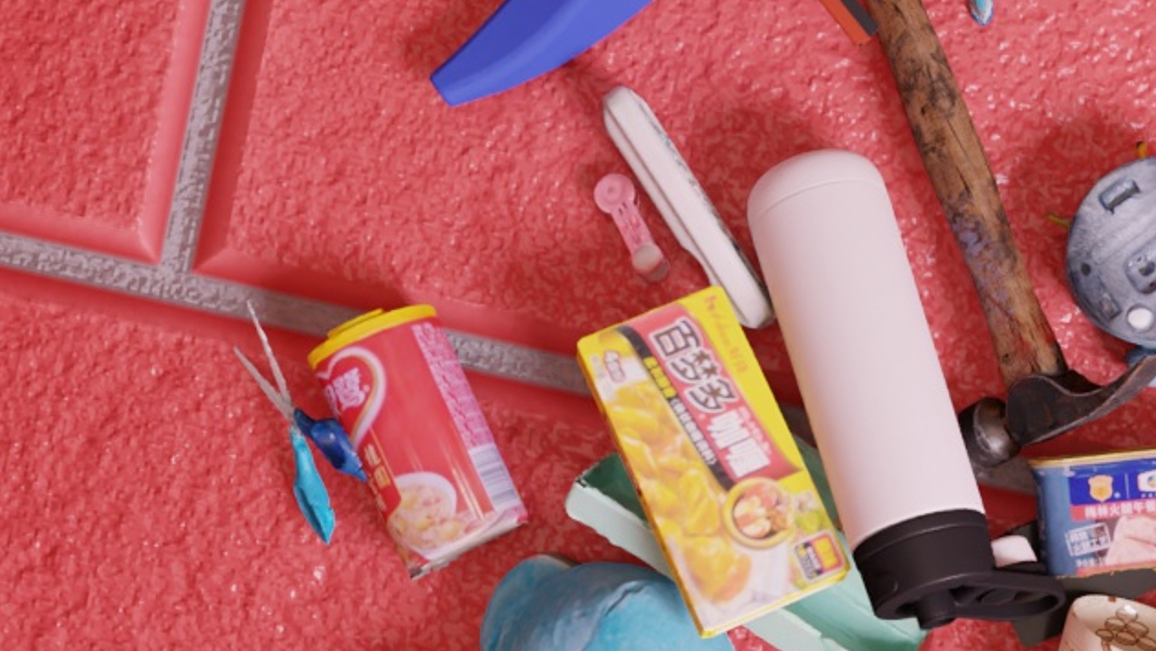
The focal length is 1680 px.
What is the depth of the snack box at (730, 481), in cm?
78.5
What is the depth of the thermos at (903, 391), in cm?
79.4
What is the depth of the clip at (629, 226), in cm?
83.8
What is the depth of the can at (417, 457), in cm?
83.3
